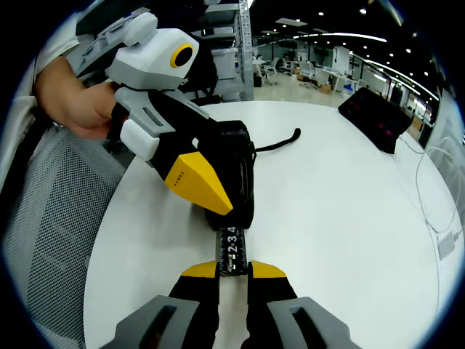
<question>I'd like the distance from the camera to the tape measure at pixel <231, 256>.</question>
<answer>The depth is 4.5 inches.</answer>
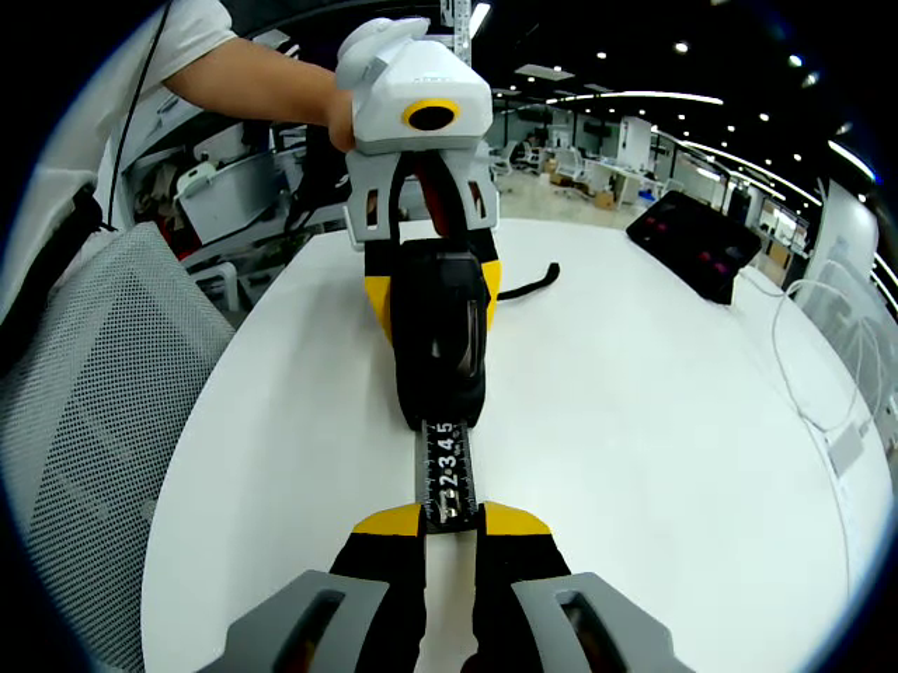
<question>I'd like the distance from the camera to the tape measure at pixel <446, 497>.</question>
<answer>The depth is 4.6 inches.</answer>
